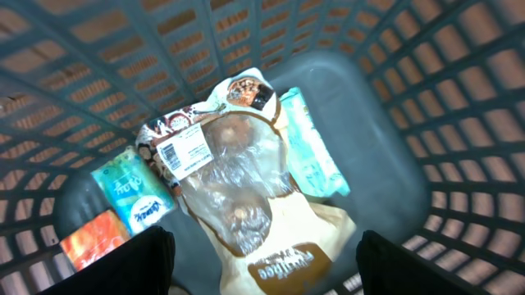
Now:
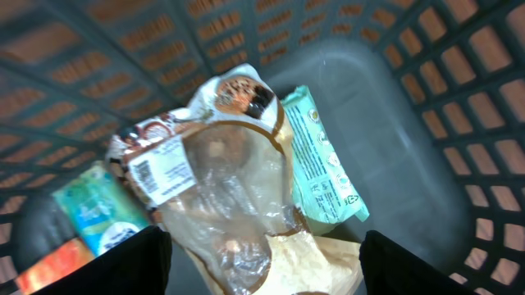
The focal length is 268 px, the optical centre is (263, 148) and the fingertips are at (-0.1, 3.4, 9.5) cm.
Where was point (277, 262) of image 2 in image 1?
[277, 221]
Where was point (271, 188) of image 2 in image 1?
[272, 161]
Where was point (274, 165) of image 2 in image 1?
[273, 145]
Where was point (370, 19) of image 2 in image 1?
[346, 36]
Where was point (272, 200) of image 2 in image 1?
[273, 170]
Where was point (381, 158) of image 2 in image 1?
[358, 146]
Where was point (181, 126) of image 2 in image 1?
[199, 117]
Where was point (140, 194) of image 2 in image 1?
[164, 172]
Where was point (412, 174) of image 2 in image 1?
[383, 159]
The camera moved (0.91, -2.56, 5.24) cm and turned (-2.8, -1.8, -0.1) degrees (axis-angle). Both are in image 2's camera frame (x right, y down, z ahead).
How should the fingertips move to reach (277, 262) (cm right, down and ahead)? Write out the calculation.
Match in image 1: (277, 221)
Lens distortion: small
With the camera's turn undone = (277, 221) rotated by (2.8, 1.8, 0.1) degrees = (285, 207)
Disparity in y = 207 - 262 = -55 px
Pixels from centre = 207 - 148 = 59 px
Depth = (focal length · move down - pixels from centre · move ahead) / disparity = (268 · (-2.56) - 59 · 5.24) / (-55) = (-686.08 - 309.16) / (-55) = -995.24 / (-55) = 18.1 cm
Right of the camera = (x - centre x) · depth / focal length = (277 - 263) · 18.1 / 268 = 0.9 cm
Down from the camera = (y - centre y) · depth / focal length = (262 - 148) · 18.1 / 268 = 7.7 cm
Offset = (right, down, depth) - fingertips = (0.9, 7.7, 18.1) - (-0.1, 3.4, 9.5) = (1.0, 4.3, 8.6) cm
Would the fingertips close on that exact spot? no
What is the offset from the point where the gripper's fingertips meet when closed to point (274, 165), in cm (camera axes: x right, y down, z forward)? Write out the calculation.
Match in image 1: (273, 145)
Lens distortion: small
With the camera's turn undone = (273, 145) rotated by (2.8, 1.8, 0.1) degrees = (281, 132)
Disparity in y = 132 - 165 = -33 px
Pixels from centre = 132 - 148 = -16 px
Depth = (focal length · move down - pixels from centre · move ahead) / disparity = (268 · (-2.56) - (-16) · 5.24) / (-33) = (-686.08 - (-83.84)) / (-33) = -602.24 / (-33) = 18.2 cm
Right of the camera = (x - centre x) · depth / focal length = (274 - 263) · 18.2 / 268 = 0.7 cm
Down from the camera = (y - centre y) · depth / focal length = (165 - 148) · 18.2 / 268 = 1.2 cm
Offset = (right, down, depth) - fingertips = (0.7, 1.2, 18.2) - (-0.1, 3.4, 9.5) = (0.8, -2.2, 8.7) cm
Would the fingertips close on that exact spot? no
